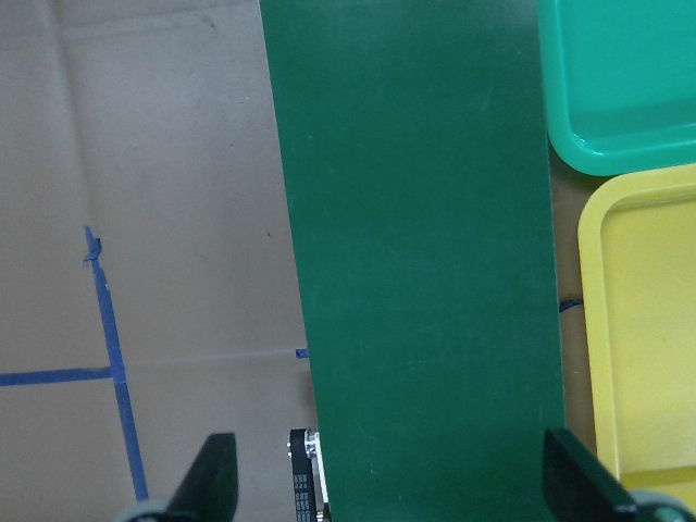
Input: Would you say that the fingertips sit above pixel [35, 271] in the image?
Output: No
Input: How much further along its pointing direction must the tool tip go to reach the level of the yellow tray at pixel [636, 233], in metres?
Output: 0.195 m
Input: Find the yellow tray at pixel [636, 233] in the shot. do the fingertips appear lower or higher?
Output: Lower
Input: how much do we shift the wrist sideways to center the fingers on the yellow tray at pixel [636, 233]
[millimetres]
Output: Right 187 mm
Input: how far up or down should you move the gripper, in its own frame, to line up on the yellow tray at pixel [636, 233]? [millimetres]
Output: Up 60 mm
